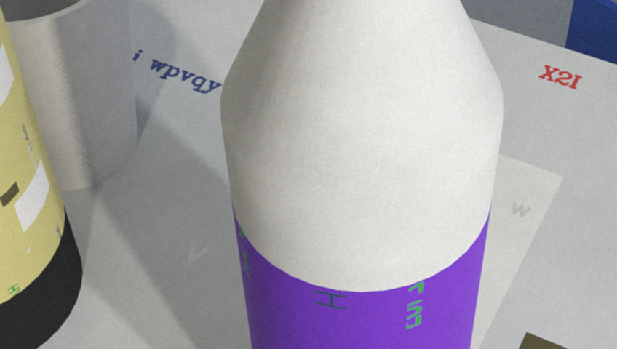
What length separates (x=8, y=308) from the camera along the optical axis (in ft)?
1.461

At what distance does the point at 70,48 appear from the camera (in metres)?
0.451

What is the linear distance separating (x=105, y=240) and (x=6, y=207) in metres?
0.100

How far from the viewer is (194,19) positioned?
601mm

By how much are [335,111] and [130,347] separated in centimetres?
23.6

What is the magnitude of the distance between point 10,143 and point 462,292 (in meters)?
0.172

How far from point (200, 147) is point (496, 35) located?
16.6 centimetres

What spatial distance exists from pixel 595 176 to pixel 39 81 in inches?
9.95

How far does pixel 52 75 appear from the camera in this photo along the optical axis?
460 millimetres

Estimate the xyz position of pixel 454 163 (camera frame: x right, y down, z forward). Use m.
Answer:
(0.036, -0.003, 0.281)

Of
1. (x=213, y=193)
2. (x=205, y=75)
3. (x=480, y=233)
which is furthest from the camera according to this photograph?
(x=205, y=75)

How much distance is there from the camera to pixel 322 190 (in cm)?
27.9

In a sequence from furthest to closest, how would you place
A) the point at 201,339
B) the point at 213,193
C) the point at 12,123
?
the point at 213,193 → the point at 201,339 → the point at 12,123

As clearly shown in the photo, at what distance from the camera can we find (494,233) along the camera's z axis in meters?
0.504

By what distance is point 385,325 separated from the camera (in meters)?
0.321

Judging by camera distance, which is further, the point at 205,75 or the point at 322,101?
the point at 205,75

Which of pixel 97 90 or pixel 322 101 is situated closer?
pixel 322 101

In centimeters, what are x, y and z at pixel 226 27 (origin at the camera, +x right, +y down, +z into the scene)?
(-4.3, -7.8, 59.6)

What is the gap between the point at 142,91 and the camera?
56.8cm

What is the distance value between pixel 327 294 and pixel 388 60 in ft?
0.254

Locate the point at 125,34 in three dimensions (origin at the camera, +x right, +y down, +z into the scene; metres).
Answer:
(-0.078, -0.059, 0.481)

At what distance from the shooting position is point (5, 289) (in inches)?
17.20
